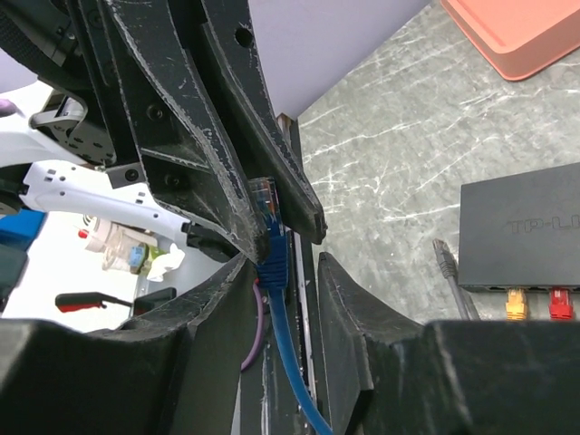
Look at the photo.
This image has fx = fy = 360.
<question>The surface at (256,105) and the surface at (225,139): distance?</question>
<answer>0.018 m</answer>
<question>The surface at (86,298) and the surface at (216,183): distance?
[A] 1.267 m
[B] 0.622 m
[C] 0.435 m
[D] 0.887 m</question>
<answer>D</answer>
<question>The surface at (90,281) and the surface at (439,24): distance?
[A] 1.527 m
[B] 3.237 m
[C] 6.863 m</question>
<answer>A</answer>
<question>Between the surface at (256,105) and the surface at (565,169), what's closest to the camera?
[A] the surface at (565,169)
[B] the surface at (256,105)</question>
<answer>B</answer>
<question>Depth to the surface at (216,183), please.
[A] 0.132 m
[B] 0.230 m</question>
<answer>A</answer>
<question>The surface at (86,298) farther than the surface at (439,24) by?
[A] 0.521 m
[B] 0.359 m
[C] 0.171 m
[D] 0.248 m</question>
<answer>B</answer>
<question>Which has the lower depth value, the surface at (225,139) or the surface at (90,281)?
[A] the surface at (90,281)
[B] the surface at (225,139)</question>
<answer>B</answer>
